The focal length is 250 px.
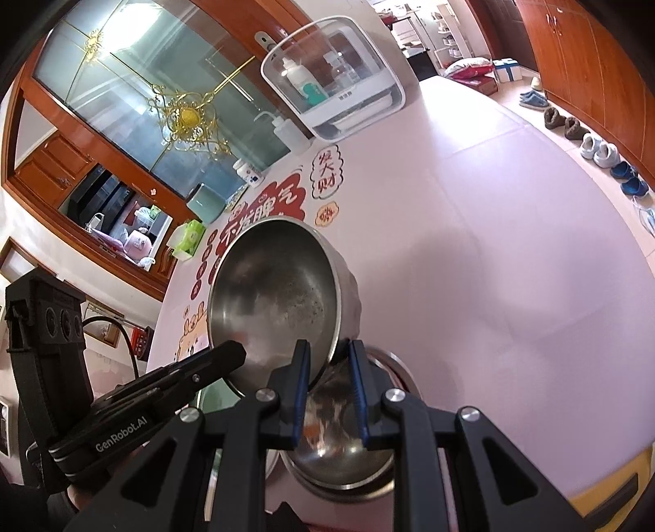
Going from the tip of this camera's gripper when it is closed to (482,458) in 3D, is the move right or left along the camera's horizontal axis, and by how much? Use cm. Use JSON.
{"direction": "right", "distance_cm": 4.1}

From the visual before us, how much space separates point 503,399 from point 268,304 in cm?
21.4

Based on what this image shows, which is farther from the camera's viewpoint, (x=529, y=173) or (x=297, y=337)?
(x=529, y=173)

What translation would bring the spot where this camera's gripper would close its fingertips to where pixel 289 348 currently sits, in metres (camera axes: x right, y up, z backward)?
(-0.028, -0.009, -0.037)

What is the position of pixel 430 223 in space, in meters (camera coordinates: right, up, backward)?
(0.130, 0.074, -0.294)

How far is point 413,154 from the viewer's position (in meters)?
0.375

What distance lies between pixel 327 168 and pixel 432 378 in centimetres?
47.1

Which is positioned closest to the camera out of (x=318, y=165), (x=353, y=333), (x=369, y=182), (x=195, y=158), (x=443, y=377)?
(x=353, y=333)

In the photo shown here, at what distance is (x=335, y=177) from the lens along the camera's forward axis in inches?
18.78

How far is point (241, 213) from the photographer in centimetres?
68.0

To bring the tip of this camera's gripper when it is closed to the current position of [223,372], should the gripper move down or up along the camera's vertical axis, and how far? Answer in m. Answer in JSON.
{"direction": "down", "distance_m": 0.020}

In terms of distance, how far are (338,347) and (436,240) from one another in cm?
22.6

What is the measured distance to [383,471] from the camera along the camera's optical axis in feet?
0.452

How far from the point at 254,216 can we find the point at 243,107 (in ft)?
1.257

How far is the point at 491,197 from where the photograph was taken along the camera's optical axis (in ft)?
0.831

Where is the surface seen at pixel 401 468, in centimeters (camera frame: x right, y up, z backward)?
(1.9, -4.7, -4.8)

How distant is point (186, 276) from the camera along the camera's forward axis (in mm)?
742

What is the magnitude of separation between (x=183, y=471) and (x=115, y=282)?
196.3 cm

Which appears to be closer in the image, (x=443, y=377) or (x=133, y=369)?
(x=443, y=377)

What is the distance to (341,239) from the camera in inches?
14.79

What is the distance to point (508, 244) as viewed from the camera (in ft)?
0.719

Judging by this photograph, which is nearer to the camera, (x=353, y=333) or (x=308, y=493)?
(x=353, y=333)

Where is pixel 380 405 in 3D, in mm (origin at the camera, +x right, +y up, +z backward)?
(18, -42, -76)

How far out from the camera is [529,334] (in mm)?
171

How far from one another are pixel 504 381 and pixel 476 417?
0.156m

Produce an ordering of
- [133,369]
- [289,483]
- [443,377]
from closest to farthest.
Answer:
[443,377] → [289,483] → [133,369]

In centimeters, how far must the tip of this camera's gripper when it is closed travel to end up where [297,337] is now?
4.1
